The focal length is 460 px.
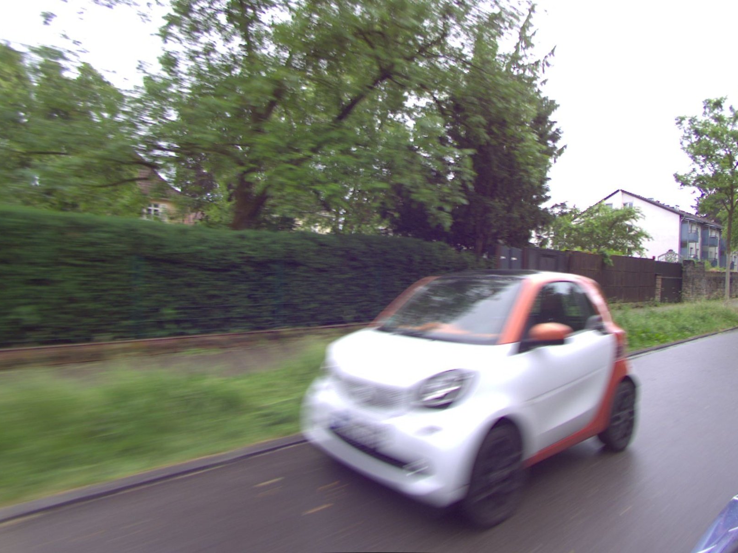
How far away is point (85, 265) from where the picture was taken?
6986mm

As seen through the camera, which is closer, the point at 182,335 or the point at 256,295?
the point at 182,335

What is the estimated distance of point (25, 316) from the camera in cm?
655

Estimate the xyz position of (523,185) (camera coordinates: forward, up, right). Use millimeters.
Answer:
(13776, 2663, 4689)

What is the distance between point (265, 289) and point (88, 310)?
9.77 feet

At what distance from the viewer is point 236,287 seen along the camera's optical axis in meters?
8.45

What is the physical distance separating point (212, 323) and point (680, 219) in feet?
198

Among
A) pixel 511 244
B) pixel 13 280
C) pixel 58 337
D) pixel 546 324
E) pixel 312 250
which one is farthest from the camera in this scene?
pixel 511 244

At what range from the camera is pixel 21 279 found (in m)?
6.50

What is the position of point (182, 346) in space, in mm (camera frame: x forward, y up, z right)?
(7808, -1131, -3134)

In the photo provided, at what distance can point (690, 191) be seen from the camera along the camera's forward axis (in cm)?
1805

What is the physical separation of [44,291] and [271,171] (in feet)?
14.9

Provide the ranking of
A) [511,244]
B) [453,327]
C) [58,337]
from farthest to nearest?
1. [511,244]
2. [58,337]
3. [453,327]

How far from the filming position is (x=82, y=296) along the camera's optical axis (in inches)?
272

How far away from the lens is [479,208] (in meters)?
12.8

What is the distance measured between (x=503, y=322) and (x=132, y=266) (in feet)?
19.5

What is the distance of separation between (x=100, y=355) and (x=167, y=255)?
69.8 inches

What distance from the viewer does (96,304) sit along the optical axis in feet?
23.2

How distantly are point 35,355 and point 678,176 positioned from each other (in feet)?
69.2

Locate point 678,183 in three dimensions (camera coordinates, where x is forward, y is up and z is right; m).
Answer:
(17.73, 3.54, 12.20)

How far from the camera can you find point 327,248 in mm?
9642

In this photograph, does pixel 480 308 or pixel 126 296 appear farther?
pixel 126 296

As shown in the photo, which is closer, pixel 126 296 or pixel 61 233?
pixel 61 233
